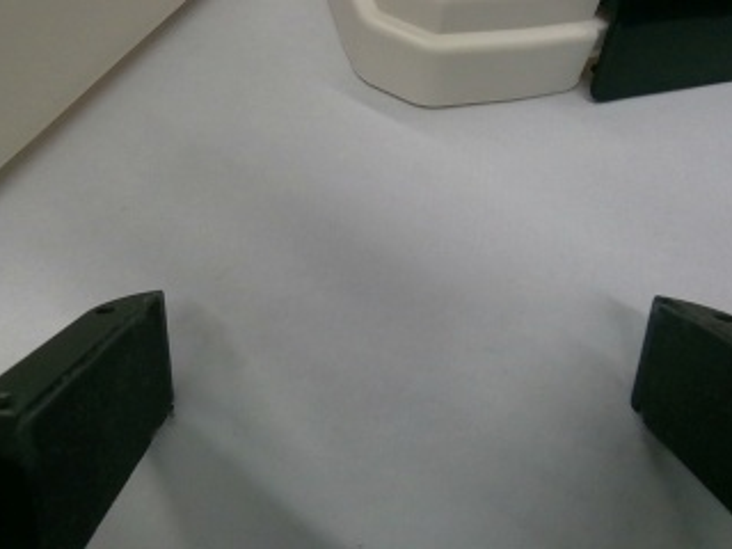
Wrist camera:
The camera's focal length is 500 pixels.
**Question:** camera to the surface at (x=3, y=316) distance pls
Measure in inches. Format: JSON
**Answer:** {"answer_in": 4.2}

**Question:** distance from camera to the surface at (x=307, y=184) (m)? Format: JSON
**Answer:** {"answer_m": 0.123}

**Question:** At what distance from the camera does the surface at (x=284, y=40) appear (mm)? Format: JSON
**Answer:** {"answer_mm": 146}

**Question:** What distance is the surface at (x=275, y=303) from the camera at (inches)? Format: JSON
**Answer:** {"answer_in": 4.3}

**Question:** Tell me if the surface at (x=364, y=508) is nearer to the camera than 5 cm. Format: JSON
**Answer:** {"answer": false}

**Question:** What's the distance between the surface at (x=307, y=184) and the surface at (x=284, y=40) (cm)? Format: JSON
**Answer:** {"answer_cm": 5.3}

